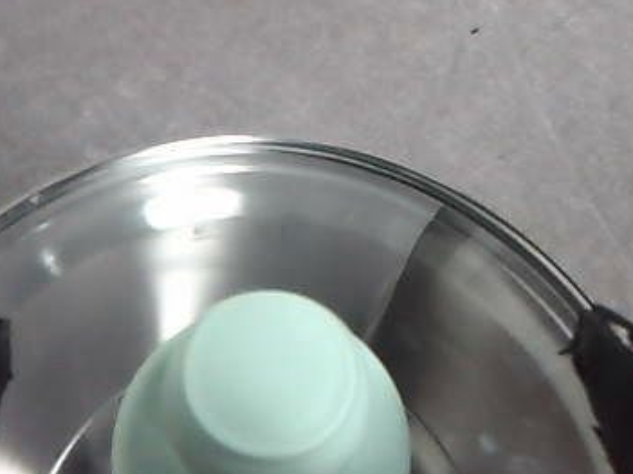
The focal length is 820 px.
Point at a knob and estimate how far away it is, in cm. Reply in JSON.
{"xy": [264, 437], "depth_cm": 11.8}
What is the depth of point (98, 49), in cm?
42.0
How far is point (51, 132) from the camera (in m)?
0.38
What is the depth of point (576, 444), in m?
0.17
